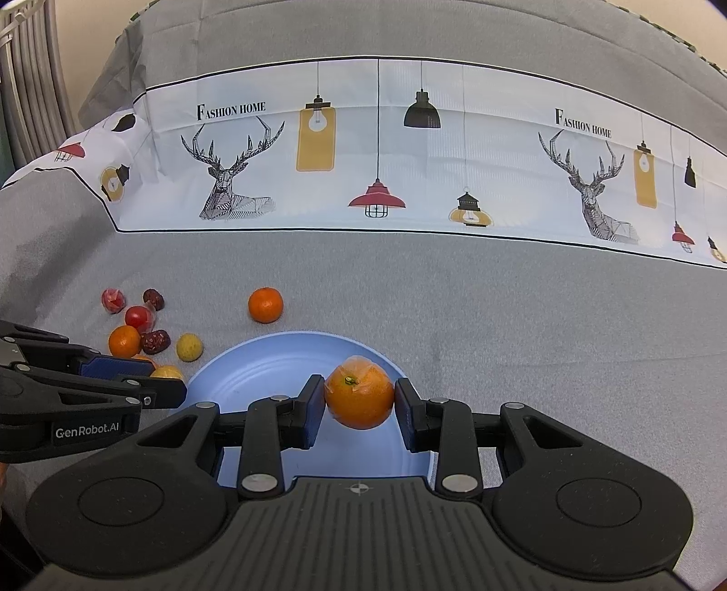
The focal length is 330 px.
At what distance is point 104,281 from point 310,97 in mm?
422

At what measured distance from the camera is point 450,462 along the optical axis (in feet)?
0.215

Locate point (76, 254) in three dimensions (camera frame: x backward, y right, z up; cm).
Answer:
(-36.9, -41.4, 7.4)

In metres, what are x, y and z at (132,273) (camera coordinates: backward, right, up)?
(-0.393, -0.310, 0.042)

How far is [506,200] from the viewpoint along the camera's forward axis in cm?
47.7

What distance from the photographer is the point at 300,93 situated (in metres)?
0.476

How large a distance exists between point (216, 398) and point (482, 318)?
263mm

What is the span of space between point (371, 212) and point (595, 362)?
1.137 ft

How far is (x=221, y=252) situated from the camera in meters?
0.422

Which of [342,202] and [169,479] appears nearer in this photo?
[169,479]

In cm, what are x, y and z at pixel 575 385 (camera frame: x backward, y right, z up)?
(-26.6, 20.2, -7.5)

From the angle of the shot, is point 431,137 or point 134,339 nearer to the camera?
point 134,339

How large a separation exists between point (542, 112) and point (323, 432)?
0.569 m

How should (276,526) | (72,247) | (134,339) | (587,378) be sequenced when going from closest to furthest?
(276,526) < (587,378) < (134,339) < (72,247)

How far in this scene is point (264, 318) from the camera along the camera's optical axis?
1.087 feet

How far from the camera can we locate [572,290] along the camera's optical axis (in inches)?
14.11

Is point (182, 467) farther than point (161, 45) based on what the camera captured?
No

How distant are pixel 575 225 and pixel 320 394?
20.00 inches

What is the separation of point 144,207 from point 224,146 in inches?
6.97

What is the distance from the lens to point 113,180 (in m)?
0.433

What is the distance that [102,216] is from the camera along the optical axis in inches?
16.20

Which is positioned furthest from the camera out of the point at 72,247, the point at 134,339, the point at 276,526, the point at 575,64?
the point at 575,64

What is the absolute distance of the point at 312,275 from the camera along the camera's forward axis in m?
0.385
